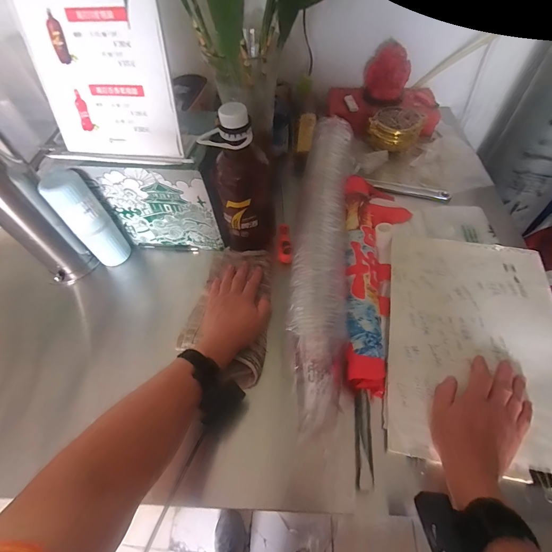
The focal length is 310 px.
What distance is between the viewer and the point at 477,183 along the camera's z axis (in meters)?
0.702

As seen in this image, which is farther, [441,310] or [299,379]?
[441,310]

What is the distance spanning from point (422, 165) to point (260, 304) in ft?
1.728

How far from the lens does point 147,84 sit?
444 mm

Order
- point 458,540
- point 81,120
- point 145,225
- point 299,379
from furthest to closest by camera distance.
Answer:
point 145,225
point 81,120
point 299,379
point 458,540

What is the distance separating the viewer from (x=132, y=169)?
19.75 inches

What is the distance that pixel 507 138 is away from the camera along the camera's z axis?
0.839m

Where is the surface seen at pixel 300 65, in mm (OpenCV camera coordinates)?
(64, -556, 814)

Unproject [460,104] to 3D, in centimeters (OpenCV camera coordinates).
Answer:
(51.8, -47.9, 86.5)

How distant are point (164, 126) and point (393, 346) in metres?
0.495

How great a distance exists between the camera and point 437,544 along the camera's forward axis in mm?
303

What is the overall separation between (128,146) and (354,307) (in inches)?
17.99

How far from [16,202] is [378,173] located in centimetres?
76.6

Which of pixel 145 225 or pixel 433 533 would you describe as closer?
pixel 433 533

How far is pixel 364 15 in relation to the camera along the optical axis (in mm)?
734

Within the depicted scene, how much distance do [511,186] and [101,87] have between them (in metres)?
0.969

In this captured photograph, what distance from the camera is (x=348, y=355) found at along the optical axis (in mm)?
465

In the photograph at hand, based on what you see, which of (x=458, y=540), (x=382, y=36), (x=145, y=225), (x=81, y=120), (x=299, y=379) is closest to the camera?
(x=458, y=540)

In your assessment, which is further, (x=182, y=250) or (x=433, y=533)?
(x=182, y=250)

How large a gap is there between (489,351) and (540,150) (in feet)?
1.976

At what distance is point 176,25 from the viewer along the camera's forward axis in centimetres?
72.3

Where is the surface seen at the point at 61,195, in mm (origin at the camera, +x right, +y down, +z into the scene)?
(-337, -127, 487)

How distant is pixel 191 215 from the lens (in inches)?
22.74
